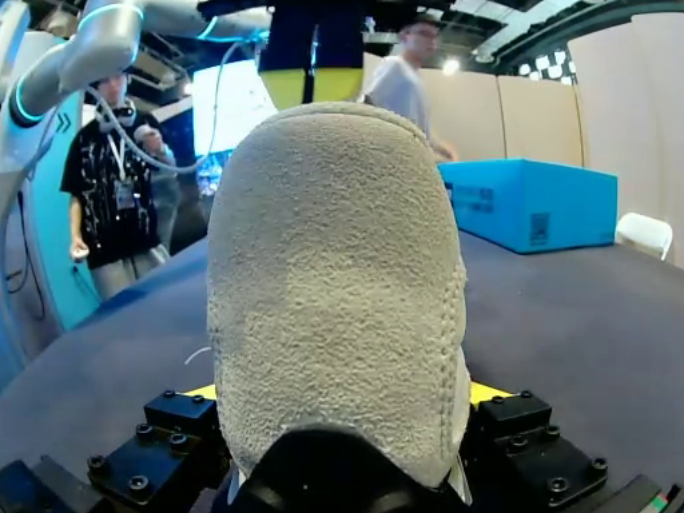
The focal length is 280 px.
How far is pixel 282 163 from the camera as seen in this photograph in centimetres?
6.5

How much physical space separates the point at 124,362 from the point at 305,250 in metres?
0.228

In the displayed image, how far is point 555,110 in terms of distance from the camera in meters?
1.753

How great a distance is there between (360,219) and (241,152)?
0.125ft

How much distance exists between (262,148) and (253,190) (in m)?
0.011

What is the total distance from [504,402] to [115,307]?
43.2cm

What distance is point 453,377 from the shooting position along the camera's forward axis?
0.060 m

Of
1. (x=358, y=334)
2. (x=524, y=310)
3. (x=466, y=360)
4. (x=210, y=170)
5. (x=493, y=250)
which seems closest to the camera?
(x=358, y=334)

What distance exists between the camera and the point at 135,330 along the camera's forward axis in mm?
231

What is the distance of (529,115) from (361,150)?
2.757 m

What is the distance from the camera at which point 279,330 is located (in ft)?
0.196

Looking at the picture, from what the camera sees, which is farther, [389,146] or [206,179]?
[206,179]

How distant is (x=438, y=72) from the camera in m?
1.976

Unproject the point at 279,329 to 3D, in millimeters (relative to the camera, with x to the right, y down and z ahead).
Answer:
(-14, 16, 60)

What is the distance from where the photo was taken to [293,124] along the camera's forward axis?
0.066 meters

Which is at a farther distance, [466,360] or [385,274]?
[466,360]

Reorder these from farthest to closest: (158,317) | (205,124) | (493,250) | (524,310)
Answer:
(205,124) > (493,250) > (158,317) > (524,310)

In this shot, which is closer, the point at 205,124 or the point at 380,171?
the point at 380,171

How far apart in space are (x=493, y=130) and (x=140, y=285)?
8.553ft

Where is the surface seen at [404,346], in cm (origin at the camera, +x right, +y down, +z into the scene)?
(1.4, 2.0, 5.8)

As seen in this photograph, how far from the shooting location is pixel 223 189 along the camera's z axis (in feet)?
0.234

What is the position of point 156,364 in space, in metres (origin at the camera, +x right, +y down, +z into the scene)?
(-0.148, 0.082, 0.176)

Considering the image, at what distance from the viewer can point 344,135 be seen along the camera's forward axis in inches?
2.54
